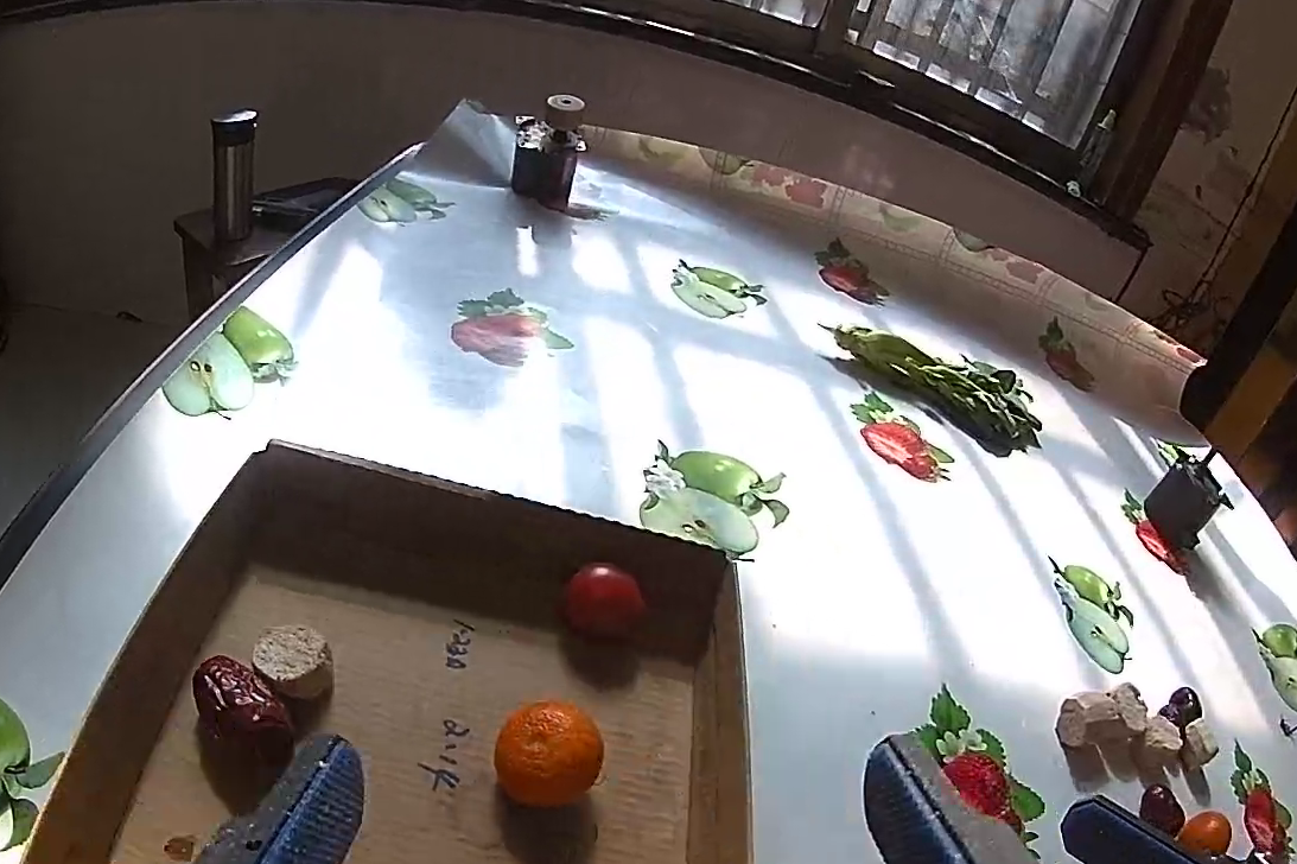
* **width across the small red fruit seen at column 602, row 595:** 32 millimeters
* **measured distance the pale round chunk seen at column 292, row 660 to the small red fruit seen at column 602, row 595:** 118 millimeters
